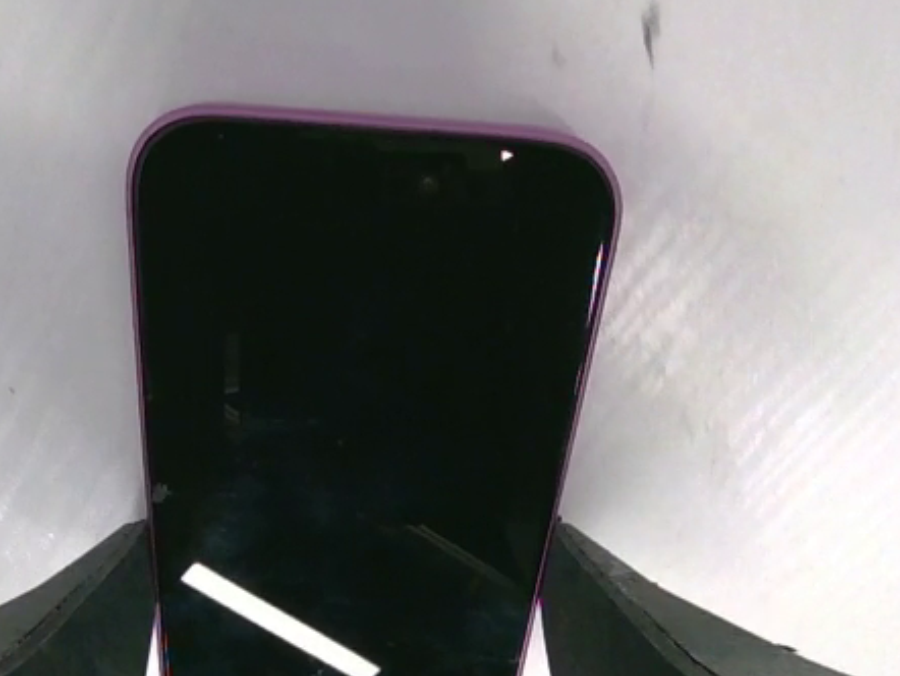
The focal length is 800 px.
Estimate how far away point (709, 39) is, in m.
0.108
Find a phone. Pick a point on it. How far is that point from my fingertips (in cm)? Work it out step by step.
Where the fingertips would meet: at (351, 540), depth ≈ 14.9 cm
Phone: at (367, 294), depth ≈ 11.9 cm
Ahead = object depth − fingertip depth = 11.9 − 14.9 = -3.0 cm
Right of the fingertips ≈ 0.3 cm
Down from the fingertips ≈ -4.0 cm
Total distance = √(ahead² + right² + down²) = √((-3.0)² + 0.3² + (-4.0)²) = 5.0 cm
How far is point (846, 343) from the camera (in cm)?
13.0
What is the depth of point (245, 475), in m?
0.133
